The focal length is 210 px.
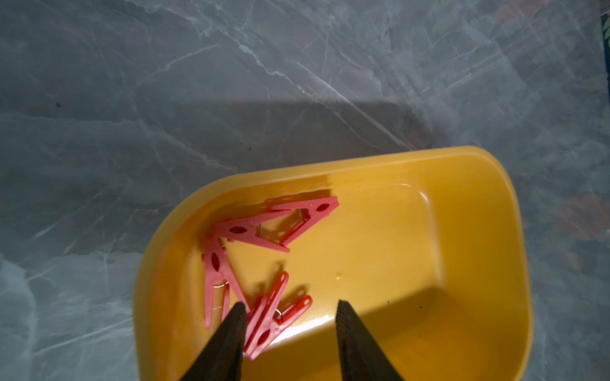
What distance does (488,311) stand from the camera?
0.538ft

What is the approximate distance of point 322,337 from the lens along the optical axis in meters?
0.170

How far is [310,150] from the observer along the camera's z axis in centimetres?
18.1

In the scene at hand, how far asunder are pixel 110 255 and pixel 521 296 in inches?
10.81

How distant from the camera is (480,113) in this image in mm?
255

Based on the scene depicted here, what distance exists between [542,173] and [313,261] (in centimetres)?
35.0

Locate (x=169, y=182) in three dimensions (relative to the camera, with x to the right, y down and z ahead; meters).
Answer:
(-0.087, -0.006, 0.147)

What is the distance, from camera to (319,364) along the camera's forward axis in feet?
0.544

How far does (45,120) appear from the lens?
0.128 meters

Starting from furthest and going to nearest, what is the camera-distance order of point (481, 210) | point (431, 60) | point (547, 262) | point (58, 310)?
point (547, 262), point (431, 60), point (481, 210), point (58, 310)

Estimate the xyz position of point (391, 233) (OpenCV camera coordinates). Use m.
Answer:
(0.089, 0.036, 0.196)

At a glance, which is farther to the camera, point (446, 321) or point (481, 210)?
point (446, 321)

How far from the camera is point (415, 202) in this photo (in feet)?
0.668

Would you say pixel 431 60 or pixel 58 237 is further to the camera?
pixel 431 60

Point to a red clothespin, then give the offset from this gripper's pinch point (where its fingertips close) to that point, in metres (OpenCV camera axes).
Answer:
[272,329], offset (-0.016, 0.041, 0.056)

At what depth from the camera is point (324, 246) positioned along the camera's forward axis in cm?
17.6

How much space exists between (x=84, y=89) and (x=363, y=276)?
9.38 inches
